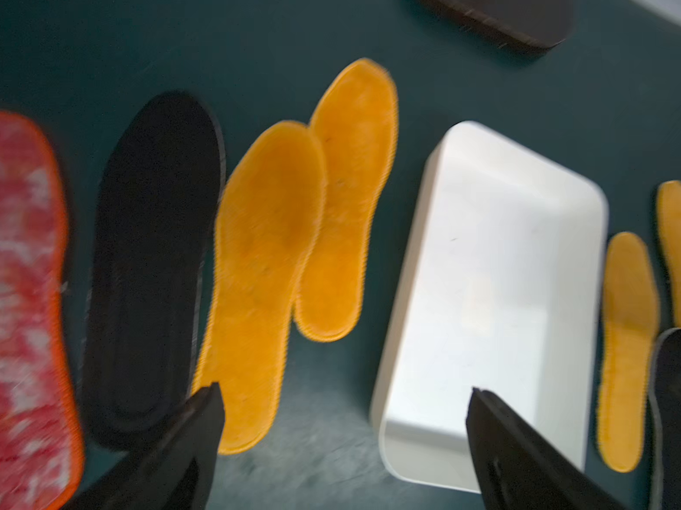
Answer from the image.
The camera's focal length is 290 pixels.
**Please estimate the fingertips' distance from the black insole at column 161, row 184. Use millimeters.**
about 208 mm

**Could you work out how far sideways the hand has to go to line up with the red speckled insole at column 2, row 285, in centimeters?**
21.9 cm left

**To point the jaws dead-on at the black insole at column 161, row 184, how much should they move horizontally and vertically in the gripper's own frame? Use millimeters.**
139 mm left and 26 mm up

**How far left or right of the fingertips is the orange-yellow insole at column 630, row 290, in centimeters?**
32.7 cm right

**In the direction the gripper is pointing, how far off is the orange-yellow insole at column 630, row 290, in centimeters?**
about 21.4 cm

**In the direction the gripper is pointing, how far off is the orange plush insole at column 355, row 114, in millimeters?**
about 227 mm

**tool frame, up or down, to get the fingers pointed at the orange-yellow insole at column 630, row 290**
down

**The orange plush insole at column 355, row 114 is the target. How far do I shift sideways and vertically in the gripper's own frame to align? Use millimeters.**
7 mm right and 66 mm up

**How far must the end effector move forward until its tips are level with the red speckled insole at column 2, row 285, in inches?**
about 3.6 in

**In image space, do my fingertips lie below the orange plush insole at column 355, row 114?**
yes

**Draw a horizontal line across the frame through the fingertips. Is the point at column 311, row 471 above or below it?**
below

